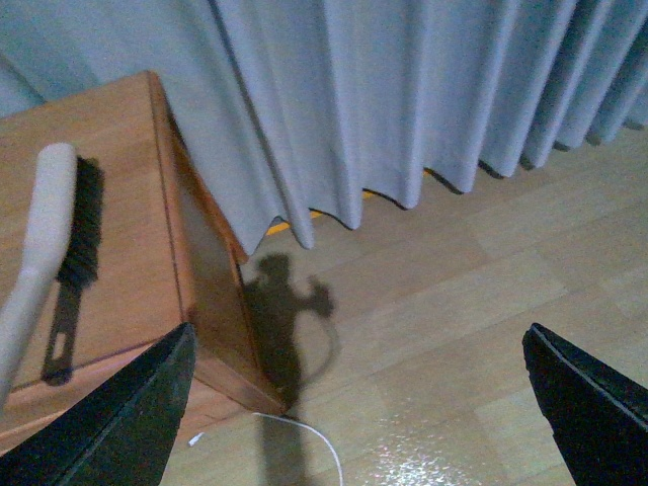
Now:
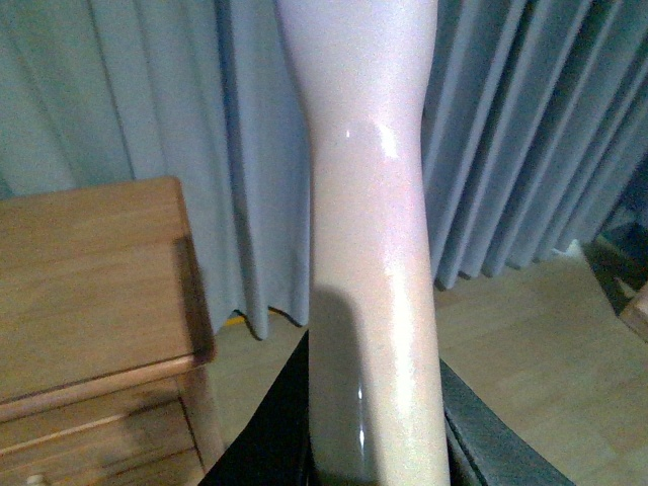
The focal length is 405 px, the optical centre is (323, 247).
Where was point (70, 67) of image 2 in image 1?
out of view
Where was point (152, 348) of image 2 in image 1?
[115, 337]
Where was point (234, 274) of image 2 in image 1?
[264, 181]
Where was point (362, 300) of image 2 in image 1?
out of view
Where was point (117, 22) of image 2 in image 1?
out of view
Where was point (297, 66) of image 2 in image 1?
out of view
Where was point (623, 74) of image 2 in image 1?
out of view
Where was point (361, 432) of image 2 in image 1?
moved
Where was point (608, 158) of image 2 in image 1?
out of view
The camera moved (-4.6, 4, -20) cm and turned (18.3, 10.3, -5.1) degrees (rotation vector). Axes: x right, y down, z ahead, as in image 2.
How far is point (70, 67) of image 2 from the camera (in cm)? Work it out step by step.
Match in image 1: out of view, so can't triangulate
Depth ≈ 59.6 cm
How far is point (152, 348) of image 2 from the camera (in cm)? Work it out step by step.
Match in image 1: (115, 337)
Lens distortion: small
Corrected for the turn = (115, 337) rotated by (-18.3, -10.3, 5.1) degrees = (-44, 483)
Shift in x = -44 - 152 = -196 px
Pixels from centre = -44 - 323 = -367 px
Depth = (focal length × move right - pixels from centre × move ahead) / shift = (405 × (-4.6) - (-367) × (-20)) / (-196) = (-1863 - 7340) / (-196) = -9203 / (-196) = 47.0 cm
